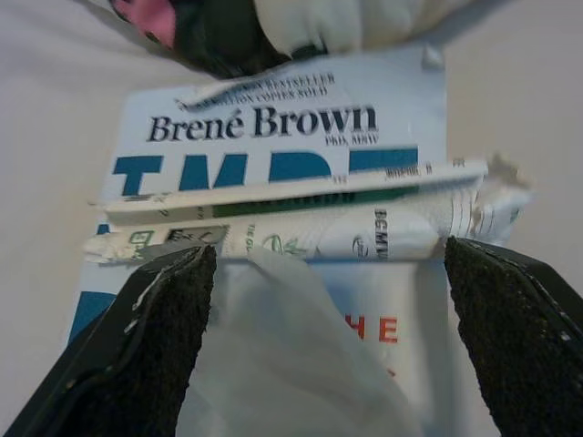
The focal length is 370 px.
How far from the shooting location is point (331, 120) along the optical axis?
5.43 inches

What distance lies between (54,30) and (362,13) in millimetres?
187

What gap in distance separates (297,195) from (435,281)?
5.0 centimetres

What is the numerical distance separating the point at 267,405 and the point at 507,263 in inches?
3.00

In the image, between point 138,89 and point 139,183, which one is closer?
point 139,183

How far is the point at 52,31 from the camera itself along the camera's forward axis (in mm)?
208

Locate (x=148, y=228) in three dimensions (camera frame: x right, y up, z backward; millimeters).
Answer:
(-55, -4, -136)

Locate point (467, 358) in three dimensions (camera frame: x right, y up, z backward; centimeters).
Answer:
(4.9, -4.0, -10.6)

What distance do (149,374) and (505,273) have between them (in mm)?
71

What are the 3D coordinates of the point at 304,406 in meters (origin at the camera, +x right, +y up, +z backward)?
(0.002, -0.054, -0.106)

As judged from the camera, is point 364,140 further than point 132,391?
Yes

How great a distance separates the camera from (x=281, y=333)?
113 millimetres

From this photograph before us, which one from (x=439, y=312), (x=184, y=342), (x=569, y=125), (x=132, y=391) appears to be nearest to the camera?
(x=132, y=391)

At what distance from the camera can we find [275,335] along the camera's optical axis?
113mm

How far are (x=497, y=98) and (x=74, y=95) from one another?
197 mm

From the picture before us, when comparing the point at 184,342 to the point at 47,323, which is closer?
the point at 184,342

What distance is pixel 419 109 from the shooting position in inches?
5.20

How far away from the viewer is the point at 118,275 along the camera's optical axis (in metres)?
0.140

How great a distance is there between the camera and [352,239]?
0.369 ft

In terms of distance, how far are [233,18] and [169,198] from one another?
0.073m

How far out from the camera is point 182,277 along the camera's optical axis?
0.082 m

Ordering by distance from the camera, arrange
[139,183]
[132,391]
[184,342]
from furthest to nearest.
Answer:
[139,183] > [184,342] > [132,391]

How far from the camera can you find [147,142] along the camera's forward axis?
0.161 metres
